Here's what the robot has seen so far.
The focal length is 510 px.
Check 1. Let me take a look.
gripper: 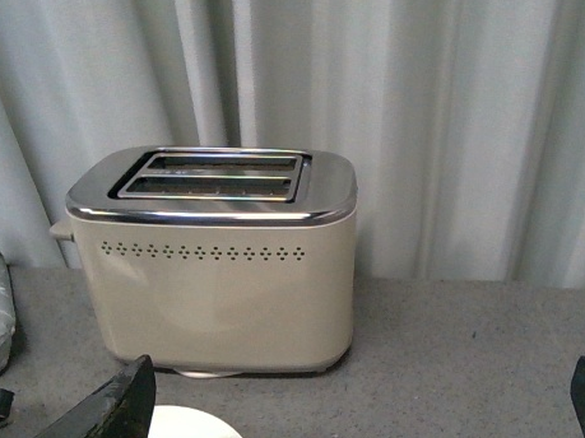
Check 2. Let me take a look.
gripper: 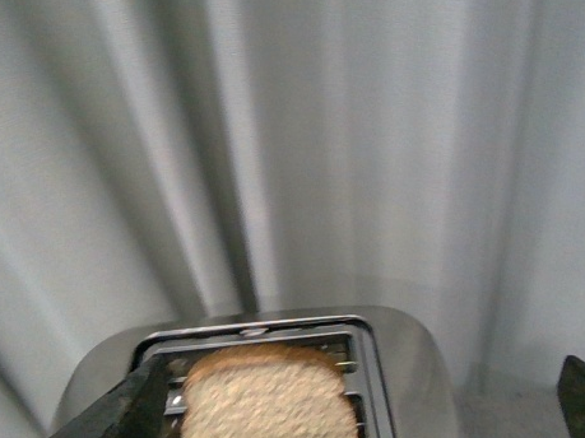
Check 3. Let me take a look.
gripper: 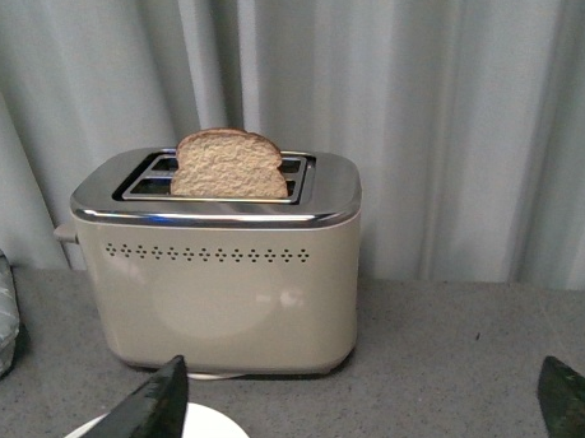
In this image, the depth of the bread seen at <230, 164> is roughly 44.4 cm.
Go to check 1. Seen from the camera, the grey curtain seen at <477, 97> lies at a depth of 55.2 cm.
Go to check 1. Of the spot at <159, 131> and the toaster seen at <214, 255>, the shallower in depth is the toaster seen at <214, 255>.
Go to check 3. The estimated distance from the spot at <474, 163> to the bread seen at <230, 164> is 30.1 cm.
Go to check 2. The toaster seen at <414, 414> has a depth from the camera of 29.5 cm.
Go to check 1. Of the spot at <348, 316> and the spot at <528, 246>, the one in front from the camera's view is the spot at <348, 316>.
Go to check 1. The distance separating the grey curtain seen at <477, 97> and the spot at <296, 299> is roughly 30.7 cm.
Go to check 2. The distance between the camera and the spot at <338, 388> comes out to 31.8 cm.
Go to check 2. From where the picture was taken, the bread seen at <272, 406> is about 30.6 cm away.
